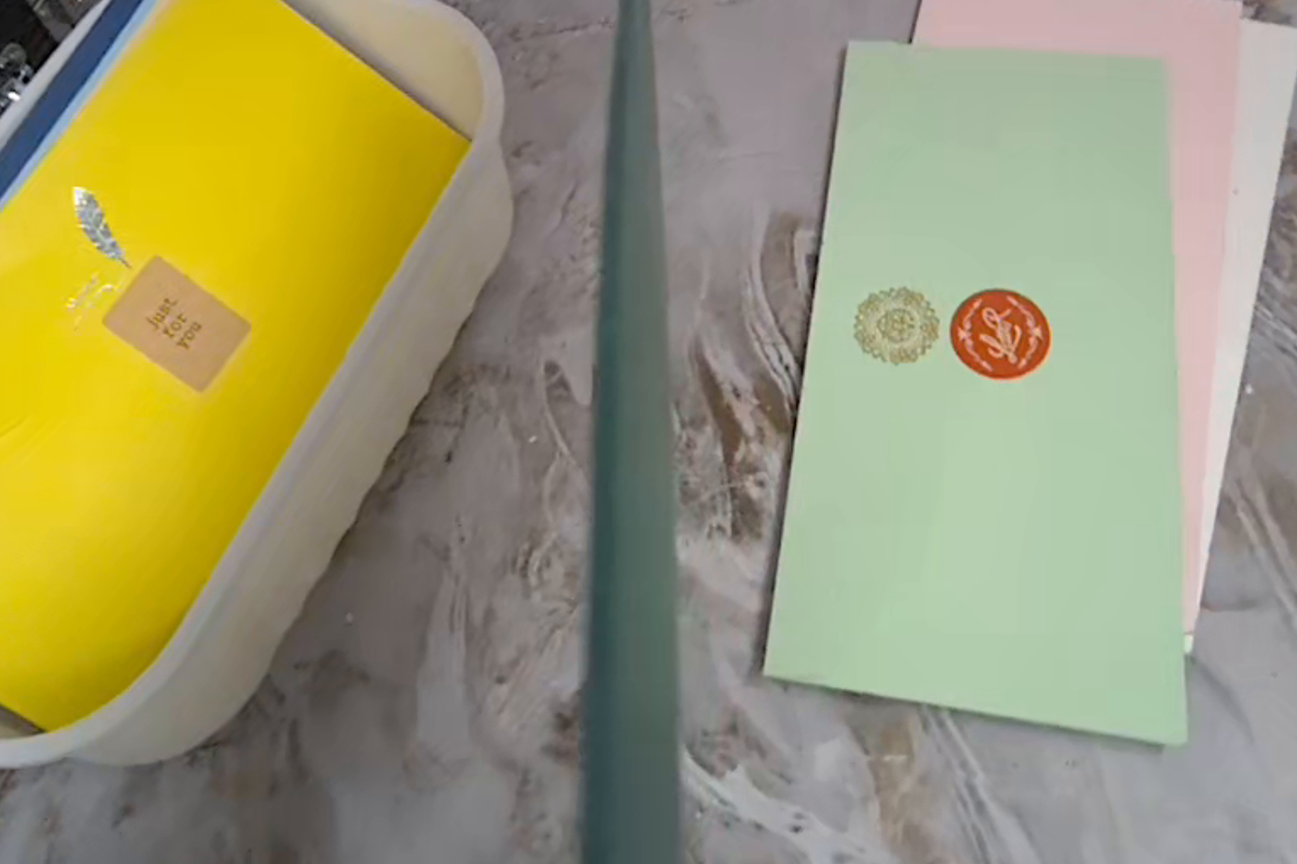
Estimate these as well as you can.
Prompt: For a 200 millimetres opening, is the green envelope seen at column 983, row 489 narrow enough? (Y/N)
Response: Y

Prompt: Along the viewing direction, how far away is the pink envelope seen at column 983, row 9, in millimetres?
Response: ~431 millimetres

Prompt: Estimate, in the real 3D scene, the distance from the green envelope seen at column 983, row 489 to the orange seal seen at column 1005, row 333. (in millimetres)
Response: ~53 millimetres

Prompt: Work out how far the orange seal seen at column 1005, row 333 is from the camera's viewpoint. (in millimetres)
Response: ~364 millimetres

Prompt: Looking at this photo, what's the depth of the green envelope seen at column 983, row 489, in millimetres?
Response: ~337 millimetres

